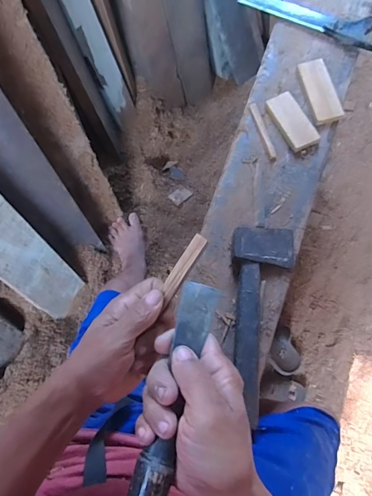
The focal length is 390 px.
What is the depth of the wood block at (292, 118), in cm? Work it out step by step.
Opposite edges: (276, 96), (308, 148)
True size ≈ 12.0 cm
Apparent size = √((308 − 276)² + (148 − 96)²) = 61 px
Depth = focal length × true size ÷ apparent size = 390 × 12.0 ÷ 61 = 76.7 cm
